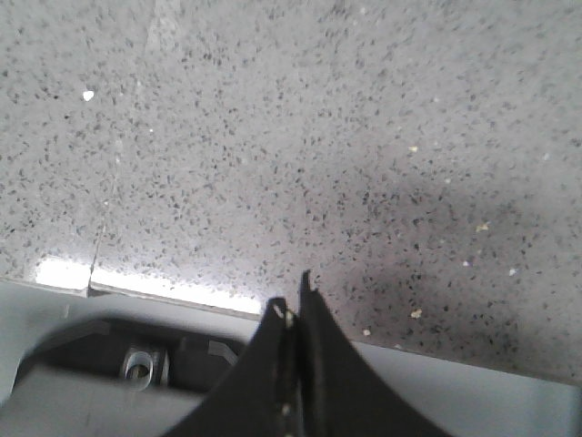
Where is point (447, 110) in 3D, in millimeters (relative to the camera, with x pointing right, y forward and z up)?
(71, 201, 43)

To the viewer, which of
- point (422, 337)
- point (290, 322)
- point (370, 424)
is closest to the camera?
point (370, 424)

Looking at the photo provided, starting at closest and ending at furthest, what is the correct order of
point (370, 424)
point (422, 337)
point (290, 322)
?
point (370, 424)
point (290, 322)
point (422, 337)

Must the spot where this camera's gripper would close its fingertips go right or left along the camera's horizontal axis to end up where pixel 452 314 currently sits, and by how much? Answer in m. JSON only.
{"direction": "right", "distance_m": 0.066}

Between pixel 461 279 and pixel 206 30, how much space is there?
15.8 centimetres

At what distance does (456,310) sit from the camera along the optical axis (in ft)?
0.625

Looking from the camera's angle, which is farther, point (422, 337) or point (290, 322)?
point (422, 337)

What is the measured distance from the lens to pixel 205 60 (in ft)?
0.668

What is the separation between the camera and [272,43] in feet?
0.670

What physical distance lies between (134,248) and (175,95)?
0.070 meters

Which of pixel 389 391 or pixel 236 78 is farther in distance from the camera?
pixel 236 78

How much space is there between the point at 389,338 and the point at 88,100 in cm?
16.8

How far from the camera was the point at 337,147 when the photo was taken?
19.9 centimetres

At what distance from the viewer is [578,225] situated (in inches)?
7.66

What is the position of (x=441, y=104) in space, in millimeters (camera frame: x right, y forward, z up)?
(69, 201, 46)

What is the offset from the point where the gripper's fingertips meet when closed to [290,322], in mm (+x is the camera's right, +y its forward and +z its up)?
(-2, -19, 7)

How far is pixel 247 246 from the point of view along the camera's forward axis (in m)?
0.194

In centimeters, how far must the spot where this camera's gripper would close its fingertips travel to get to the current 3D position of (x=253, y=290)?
7.8

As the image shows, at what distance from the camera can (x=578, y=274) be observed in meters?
0.192

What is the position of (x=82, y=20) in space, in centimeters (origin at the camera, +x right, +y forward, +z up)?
(-9.4, 20.6, 8.5)

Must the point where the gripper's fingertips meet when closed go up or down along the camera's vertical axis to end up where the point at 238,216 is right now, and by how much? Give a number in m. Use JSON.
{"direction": "up", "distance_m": 0.028}

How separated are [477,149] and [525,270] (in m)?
0.056

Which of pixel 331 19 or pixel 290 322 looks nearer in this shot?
pixel 290 322

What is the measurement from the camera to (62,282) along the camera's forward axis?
194 mm

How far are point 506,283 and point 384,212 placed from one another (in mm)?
59

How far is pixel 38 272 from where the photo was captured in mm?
194

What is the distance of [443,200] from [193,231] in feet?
0.361
